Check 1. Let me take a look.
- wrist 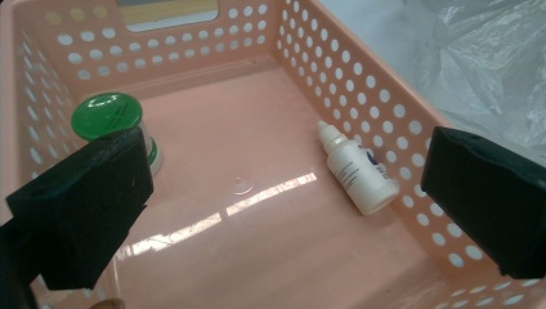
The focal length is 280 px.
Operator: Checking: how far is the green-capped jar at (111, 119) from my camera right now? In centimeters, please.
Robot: 17.0 cm.
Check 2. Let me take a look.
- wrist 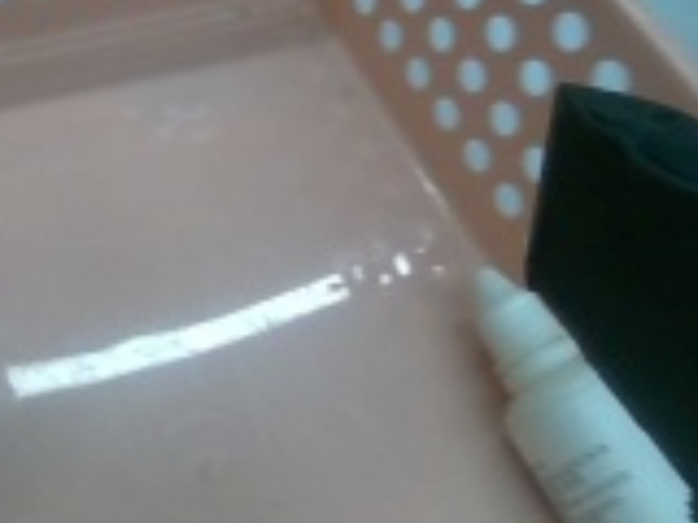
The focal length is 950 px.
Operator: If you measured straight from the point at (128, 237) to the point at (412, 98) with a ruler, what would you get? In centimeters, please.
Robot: 9.2 cm.
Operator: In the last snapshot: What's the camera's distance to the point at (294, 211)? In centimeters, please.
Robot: 26.0 cm.
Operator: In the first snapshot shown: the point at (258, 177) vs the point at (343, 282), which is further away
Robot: The point at (258, 177).
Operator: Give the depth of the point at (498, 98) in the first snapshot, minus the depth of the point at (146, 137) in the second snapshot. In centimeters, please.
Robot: 5.0 cm.
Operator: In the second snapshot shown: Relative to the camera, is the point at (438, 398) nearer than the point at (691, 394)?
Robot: No.
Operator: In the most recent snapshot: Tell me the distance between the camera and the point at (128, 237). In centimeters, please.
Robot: 24.0 cm.
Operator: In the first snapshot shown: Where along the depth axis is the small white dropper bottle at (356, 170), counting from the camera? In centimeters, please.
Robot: 19.9 cm.
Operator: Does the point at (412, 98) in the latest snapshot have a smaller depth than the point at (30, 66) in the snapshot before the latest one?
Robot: No.
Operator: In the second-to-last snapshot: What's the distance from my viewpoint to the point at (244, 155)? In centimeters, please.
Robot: 23.0 cm.
